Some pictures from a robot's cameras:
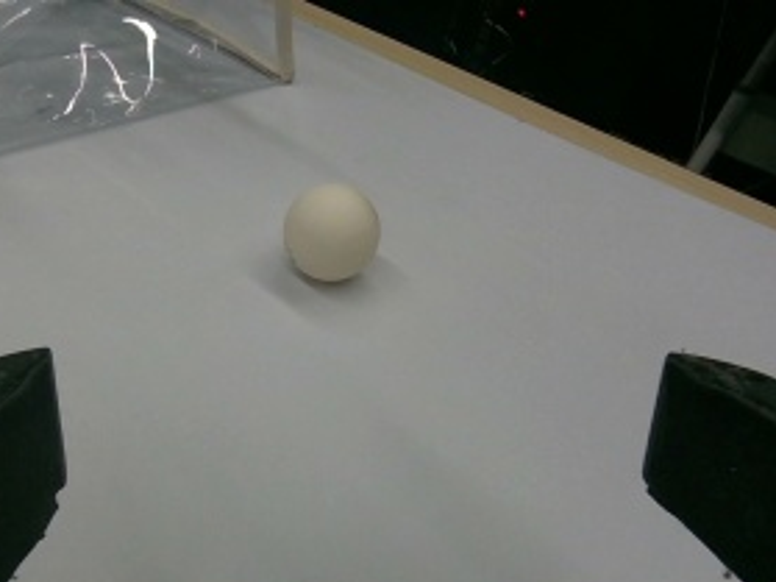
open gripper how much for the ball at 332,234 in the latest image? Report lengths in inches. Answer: 1.5 inches
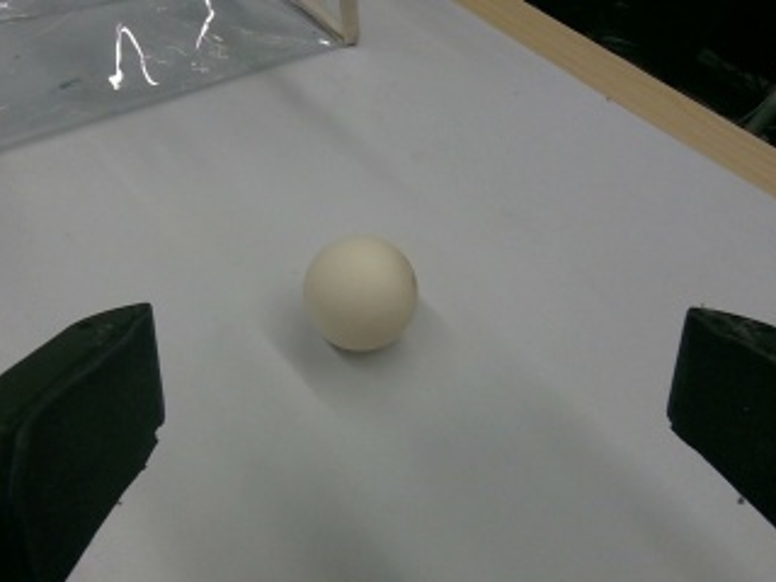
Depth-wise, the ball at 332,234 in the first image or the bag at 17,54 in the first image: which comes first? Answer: The ball
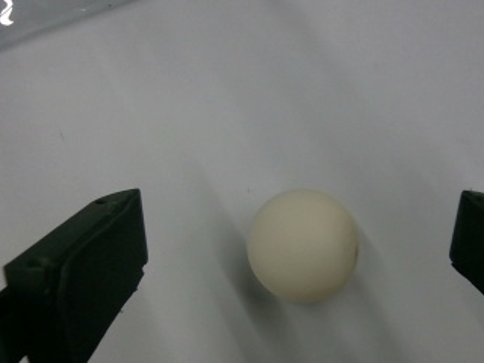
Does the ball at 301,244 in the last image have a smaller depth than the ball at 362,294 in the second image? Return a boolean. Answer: True
